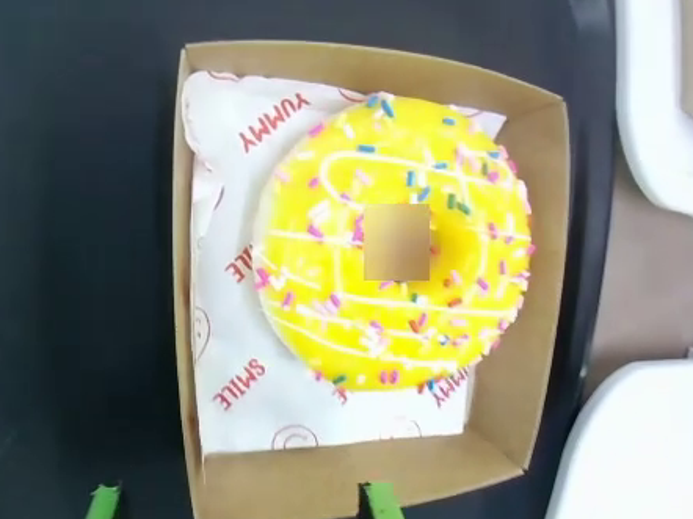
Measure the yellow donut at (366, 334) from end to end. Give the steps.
Physical size ≈ 9.1 cm
Edges: (393, 97), (393, 388)
Size in the image = 388 − 97 = 291 px
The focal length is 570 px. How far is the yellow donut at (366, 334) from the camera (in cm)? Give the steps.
Depth = focal length × physical size / size in the image = 570 × 9.1 / 291 = 17.8 cm
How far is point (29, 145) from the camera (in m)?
0.163
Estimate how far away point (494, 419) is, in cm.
21.4
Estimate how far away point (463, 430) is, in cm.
22.5
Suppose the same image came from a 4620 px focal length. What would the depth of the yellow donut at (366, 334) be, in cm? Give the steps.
Depth = focal length × physical size / size in the image = 4620 × 9.1 / 291 = 144.5 cm
